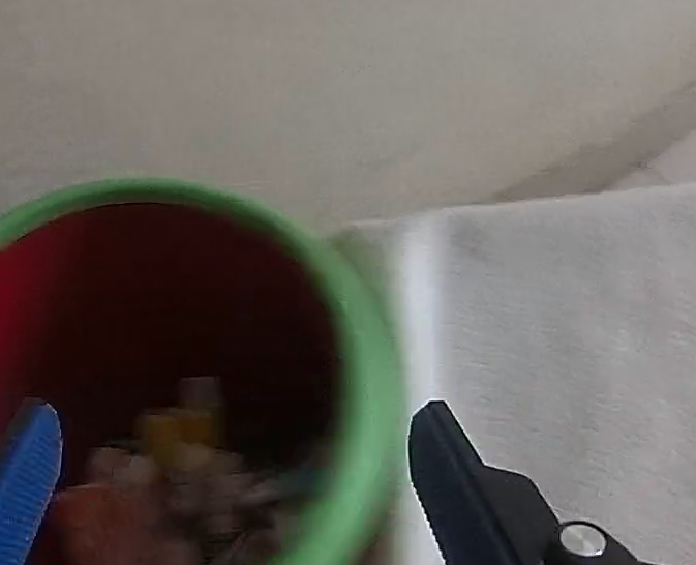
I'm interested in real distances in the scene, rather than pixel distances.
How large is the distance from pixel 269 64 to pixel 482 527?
17.40 inches

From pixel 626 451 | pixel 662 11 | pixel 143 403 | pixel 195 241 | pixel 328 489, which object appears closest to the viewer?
pixel 328 489

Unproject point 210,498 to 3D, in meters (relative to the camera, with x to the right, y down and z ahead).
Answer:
(-0.071, 0.118, 0.325)

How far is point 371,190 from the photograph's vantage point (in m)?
0.65

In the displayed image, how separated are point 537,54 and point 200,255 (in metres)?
0.47

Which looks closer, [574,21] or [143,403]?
[143,403]

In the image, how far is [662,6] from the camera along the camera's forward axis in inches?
26.69

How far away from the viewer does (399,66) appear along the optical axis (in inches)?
21.27

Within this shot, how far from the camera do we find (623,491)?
0.22 meters

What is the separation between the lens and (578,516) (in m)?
0.22

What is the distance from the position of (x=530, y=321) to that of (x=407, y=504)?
0.330 feet

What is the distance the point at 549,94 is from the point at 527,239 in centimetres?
46.0

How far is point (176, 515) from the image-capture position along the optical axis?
32.7 centimetres

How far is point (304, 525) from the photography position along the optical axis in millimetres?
194

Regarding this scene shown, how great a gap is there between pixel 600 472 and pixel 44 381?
1.036 ft

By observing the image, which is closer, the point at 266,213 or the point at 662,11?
the point at 266,213

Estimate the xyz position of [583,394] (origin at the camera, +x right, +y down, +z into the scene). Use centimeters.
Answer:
(9.8, 4.6, 24.7)

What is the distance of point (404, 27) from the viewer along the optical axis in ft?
1.68

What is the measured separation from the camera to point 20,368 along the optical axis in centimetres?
33.8

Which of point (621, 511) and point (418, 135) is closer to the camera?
point (621, 511)

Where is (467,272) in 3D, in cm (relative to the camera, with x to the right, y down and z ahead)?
(5.5, -0.4, 28.6)

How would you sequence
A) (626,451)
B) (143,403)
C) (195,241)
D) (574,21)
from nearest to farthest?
(626,451), (195,241), (143,403), (574,21)

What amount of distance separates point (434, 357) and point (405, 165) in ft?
1.35
